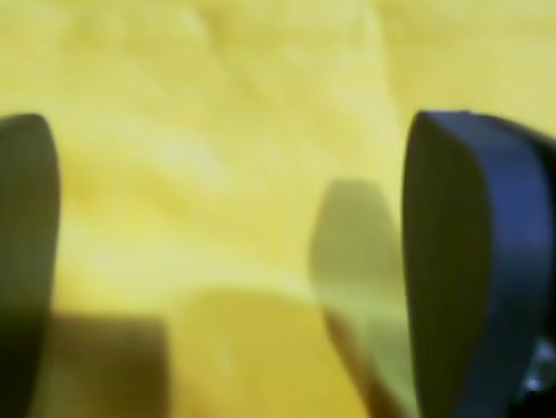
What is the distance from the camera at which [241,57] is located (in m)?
0.168

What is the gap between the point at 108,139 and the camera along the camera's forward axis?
15.5 cm

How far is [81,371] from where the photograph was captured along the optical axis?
0.130 meters

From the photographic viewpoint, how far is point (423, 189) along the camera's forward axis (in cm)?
10.3

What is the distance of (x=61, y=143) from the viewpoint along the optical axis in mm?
154

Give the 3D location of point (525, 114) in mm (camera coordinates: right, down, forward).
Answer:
(51, -20, 162)

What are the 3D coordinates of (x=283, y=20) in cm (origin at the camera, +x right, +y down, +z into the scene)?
(0.1, -4.2, 17.4)

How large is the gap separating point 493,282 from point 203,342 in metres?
0.067

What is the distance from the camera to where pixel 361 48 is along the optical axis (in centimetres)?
17.0

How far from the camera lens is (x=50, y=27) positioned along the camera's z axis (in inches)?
6.72

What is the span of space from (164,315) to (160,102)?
0.048m

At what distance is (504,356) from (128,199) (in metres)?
0.086

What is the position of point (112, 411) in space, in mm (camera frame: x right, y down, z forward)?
(-28, 34, 127)

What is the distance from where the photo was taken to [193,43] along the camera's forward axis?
0.169m

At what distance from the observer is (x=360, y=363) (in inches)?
5.22

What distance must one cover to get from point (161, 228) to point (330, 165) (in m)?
0.036
